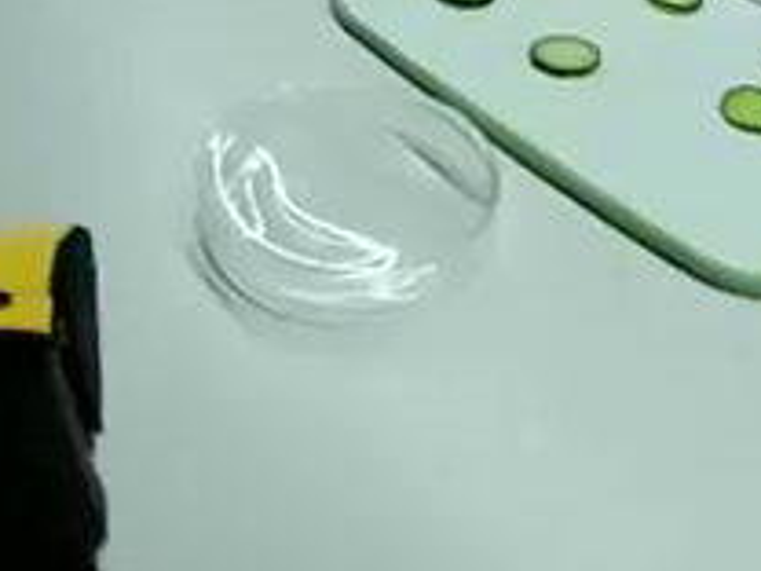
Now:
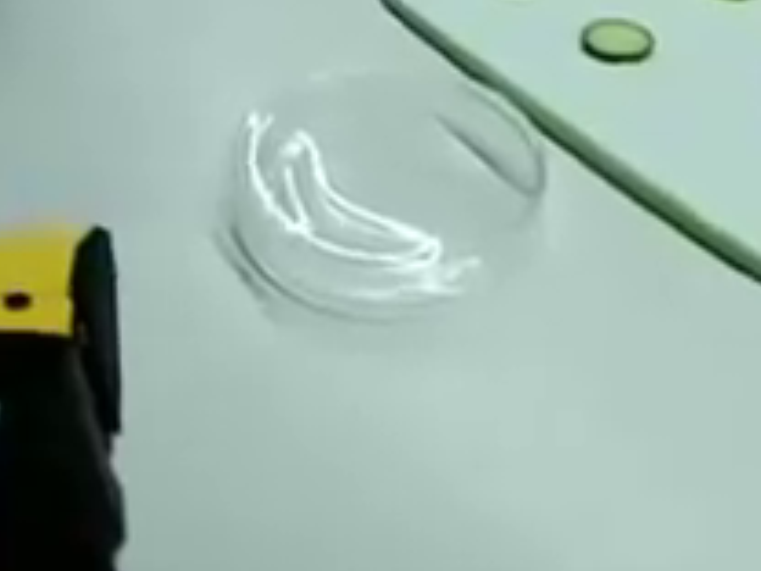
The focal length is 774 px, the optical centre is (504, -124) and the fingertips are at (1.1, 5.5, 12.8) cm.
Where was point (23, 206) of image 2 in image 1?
out of view
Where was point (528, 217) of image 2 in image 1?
[482, 226]
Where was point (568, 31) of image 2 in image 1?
[517, 46]
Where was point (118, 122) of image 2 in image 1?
[78, 128]
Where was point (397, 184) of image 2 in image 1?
[354, 195]
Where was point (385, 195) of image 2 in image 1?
[342, 206]
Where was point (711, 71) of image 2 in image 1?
[657, 83]
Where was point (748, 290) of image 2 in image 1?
[695, 294]
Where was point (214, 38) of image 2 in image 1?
[171, 52]
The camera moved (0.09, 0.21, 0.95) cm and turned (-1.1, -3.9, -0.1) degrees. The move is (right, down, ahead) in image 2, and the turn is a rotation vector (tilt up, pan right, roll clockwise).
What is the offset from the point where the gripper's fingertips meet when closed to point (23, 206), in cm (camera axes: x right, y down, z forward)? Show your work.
Match in image 1: out of view, so can't triangulate
Estimated depth ≈ 20.5 cm
Right of the camera ≈ -16.1 cm
Down from the camera ≈ 11.1 cm
Offset = (right, down, depth) - fingertips = (-16.1, 11.1, 20.5) - (1.1, 5.5, 12.8) = (-17.2, 5.6, 7.7) cm
Between the fingers? no
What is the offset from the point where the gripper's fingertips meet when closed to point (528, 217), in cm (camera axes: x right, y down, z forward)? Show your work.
Match in image 1: (482, 226)
Lens distortion: too large to triangulate
Estimated depth ≈ 24.3 cm
Right of the camera ≈ 0.8 cm
Down from the camera ≈ 11.5 cm
Offset = (right, down, depth) - fingertips = (0.8, 11.5, 24.3) - (1.1, 5.5, 12.8) = (-0.3, 6.0, 11.5) cm
Between the fingers? no
